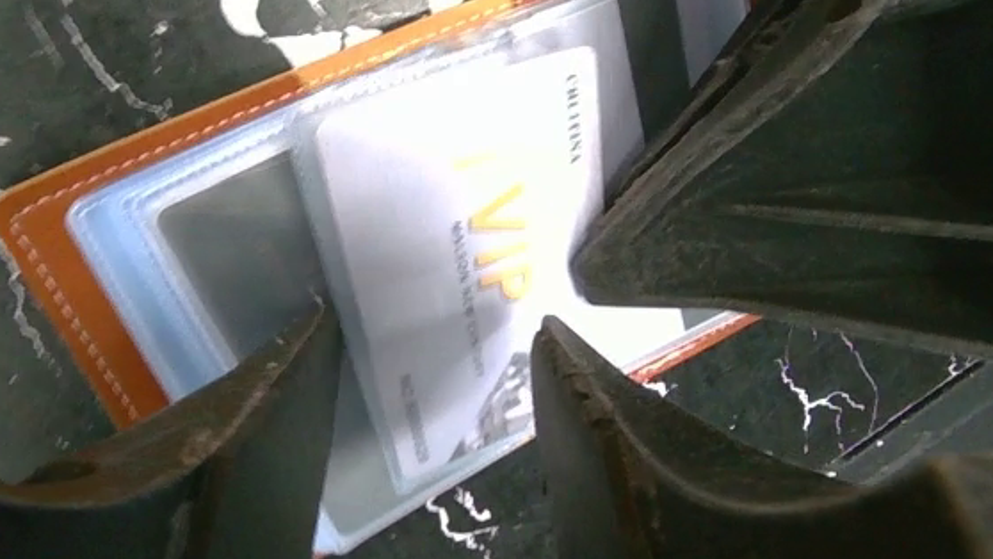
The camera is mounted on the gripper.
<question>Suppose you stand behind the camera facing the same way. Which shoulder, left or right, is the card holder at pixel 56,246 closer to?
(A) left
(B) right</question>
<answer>A</answer>
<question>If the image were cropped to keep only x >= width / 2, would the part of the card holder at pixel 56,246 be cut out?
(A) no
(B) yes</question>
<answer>B</answer>
